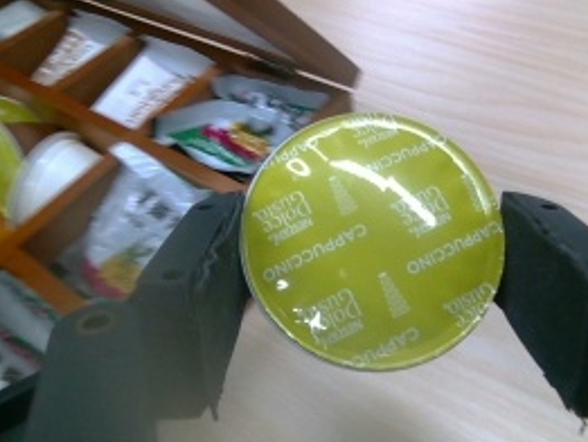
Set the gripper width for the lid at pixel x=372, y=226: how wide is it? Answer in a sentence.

A gripper closing on the lid at pixel x=372, y=226 needs an opening of about 4.9 cm.

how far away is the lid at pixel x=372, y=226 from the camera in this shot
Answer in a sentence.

Relative to the camera, the lid at pixel x=372, y=226 sits at a depth of 9.1 cm.

